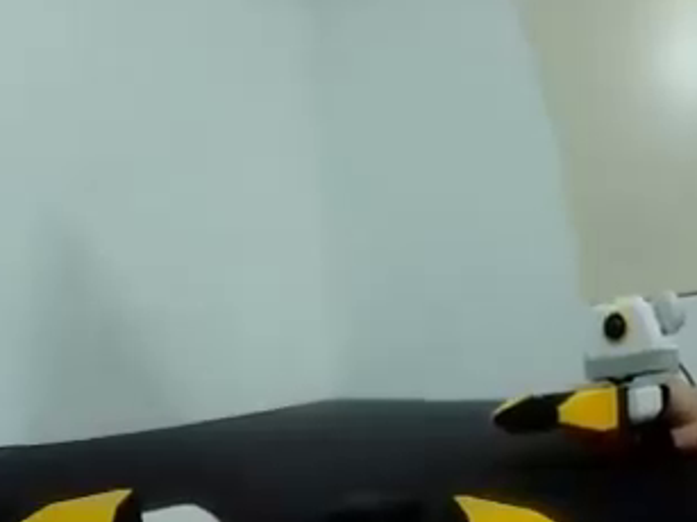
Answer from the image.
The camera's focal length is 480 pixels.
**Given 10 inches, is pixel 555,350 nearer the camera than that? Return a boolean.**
false

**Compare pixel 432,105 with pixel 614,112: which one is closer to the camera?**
pixel 614,112

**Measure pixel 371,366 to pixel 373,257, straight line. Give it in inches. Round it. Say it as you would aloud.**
nine inches

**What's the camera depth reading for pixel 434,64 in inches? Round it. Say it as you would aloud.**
thirty-six inches

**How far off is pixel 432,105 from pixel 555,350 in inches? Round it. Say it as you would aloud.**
twenty-one inches

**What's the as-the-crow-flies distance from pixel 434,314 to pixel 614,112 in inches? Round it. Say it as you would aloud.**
twenty inches

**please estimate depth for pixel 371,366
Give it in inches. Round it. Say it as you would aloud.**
thirty-eight inches

